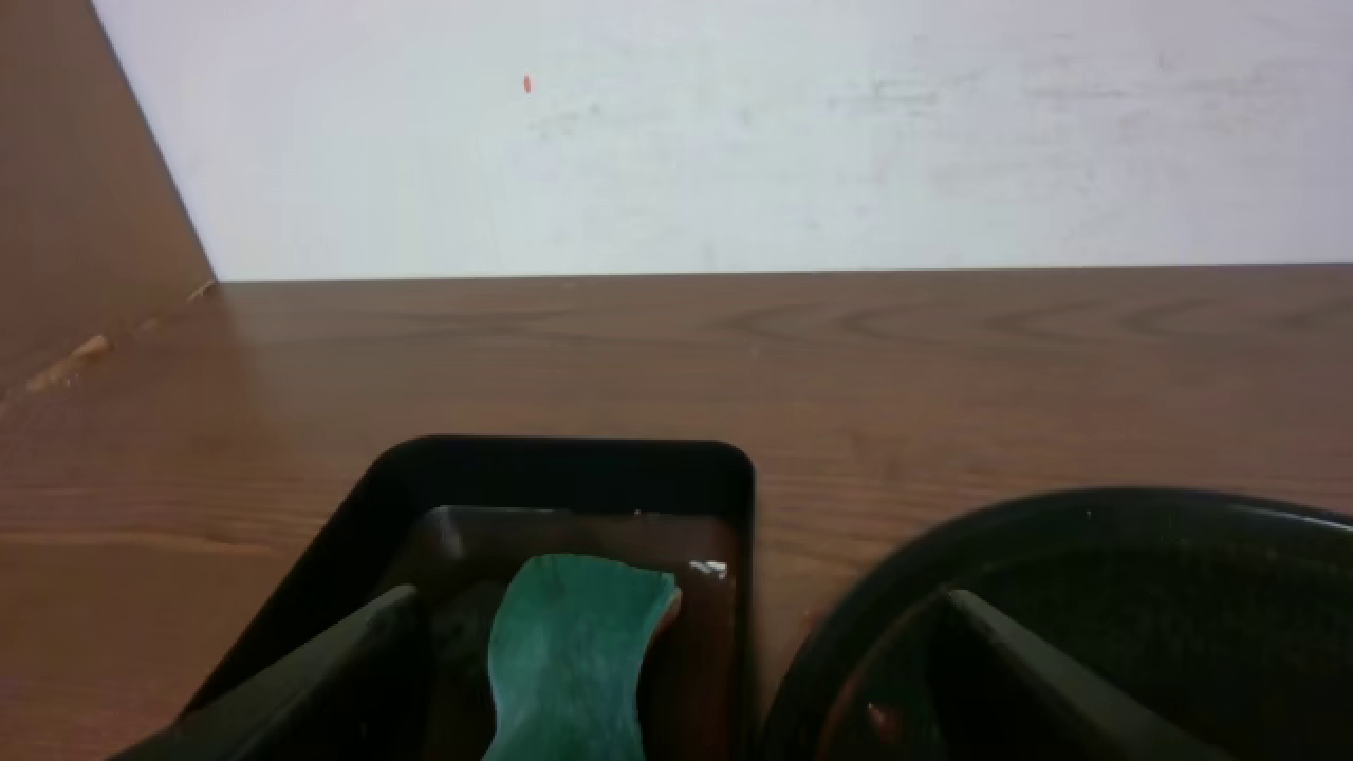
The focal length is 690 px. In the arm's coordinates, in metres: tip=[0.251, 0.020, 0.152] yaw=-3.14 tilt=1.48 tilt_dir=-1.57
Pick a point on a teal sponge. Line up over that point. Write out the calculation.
Teal sponge: pixel (571, 647)
Where the gripper would land: below the picture
Gap right in the picture ≈ -0.046 m
Gap up in the picture ≈ 0.098 m
Picture right, in the arm's axes = (cos(yaw), sin(yaw)) = (cos(-3.14), sin(-3.14)) = (-1.000, -0.002)
Picture up, in the arm's axes = (-sin(yaw), cos(yaw)) = (0.002, -1.000)
Move = gap right · picture right + gap up · picture up = -0.046 · (-1.000, -0.002) + 0.098 · (0.002, -1.000) = (0.046, -0.098) m
Goal = tip + move = (0.251, 0.020) + (0.046, -0.098) = (0.297, -0.078) m
Length of the move = √(0.046² + (-0.098)²) = 0.108 m
Lined up before the move (within 0.02 m)? 0.108 ≥ 0.02, so no
